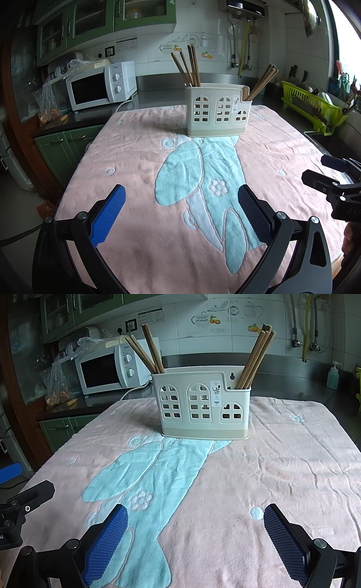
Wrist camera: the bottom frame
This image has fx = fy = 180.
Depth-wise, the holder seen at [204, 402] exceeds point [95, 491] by 5.2 cm.
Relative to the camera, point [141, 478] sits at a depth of 31.3 cm.
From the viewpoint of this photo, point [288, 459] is 29.2 cm away.
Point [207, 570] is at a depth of 16.4 cm.
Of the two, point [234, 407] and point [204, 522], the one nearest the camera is point [204, 522].
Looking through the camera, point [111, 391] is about 97.7 cm away.
